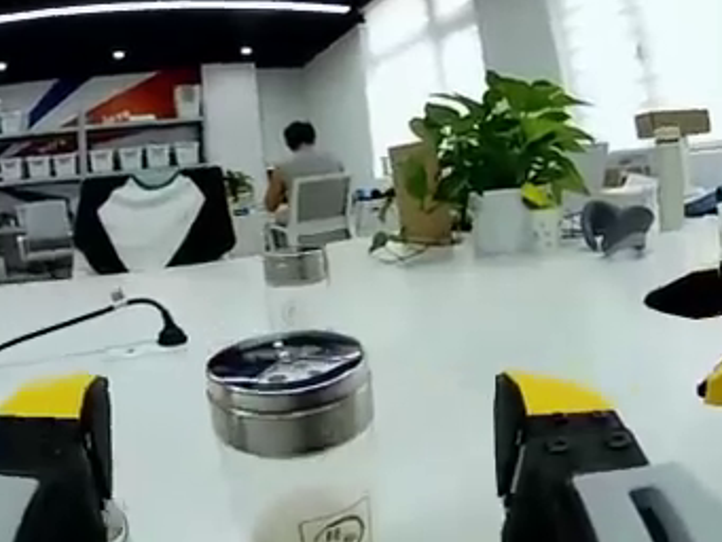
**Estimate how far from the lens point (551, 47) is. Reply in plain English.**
From the viewpoint of this photo, point (551, 47) is 2.25 m away.

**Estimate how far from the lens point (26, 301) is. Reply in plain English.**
From the viewpoint of this photo, point (26, 301) is 0.69 m away.

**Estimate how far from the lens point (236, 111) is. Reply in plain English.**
From the viewpoint of this photo, point (236, 111) is 4.90 m away.

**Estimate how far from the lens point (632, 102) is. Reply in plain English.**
From the viewpoint of this photo, point (632, 102) is 1.93 m away.

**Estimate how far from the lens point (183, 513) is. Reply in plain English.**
From the viewpoint of this photo, point (183, 513) is 0.22 m away.

